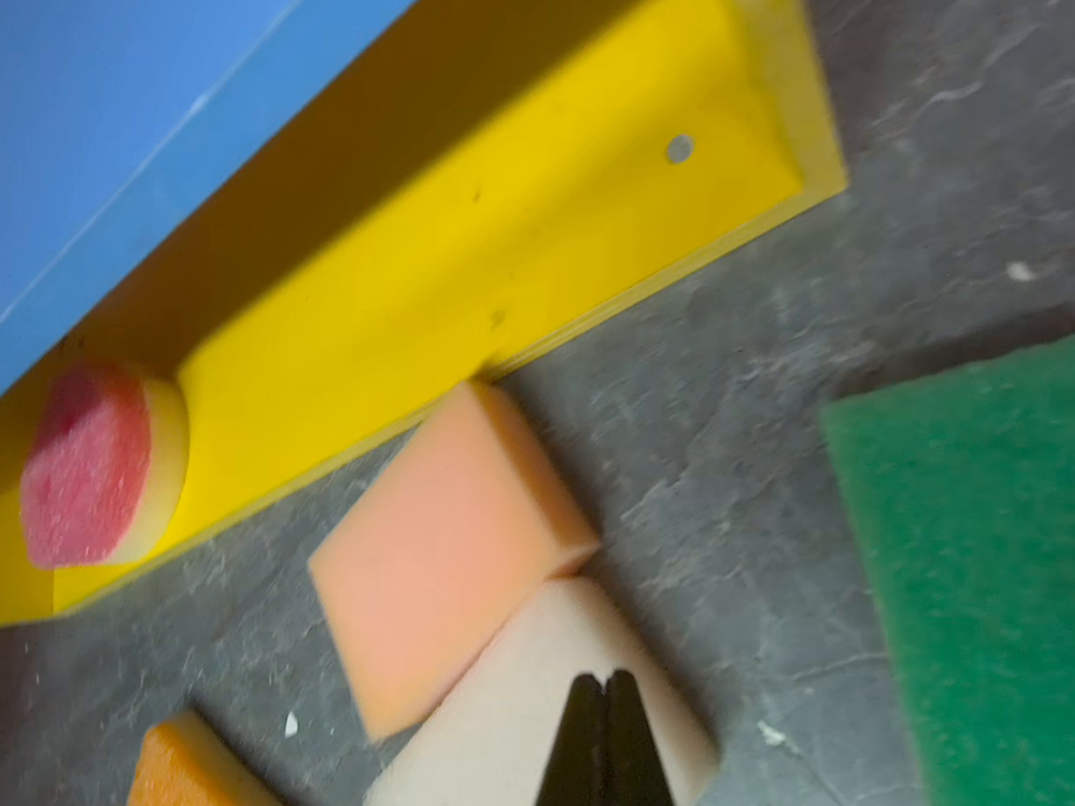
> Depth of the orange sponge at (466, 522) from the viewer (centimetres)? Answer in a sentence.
The camera sees the orange sponge at (466, 522) at a depth of 20.2 centimetres.
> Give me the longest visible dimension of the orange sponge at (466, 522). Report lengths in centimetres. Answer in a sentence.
Measured along its longest side, the orange sponge at (466, 522) is about 10.6 centimetres.
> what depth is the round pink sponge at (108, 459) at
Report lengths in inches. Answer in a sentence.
From where the picture was taken, the round pink sponge at (108, 459) is about 11.9 inches away.
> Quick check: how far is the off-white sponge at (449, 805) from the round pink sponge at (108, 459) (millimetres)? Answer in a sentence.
Between the off-white sponge at (449, 805) and the round pink sponge at (108, 459), the distance is 245 millimetres.
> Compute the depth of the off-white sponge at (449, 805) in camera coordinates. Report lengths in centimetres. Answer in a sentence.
The off-white sponge at (449, 805) has a depth from the camera of 19.0 centimetres.
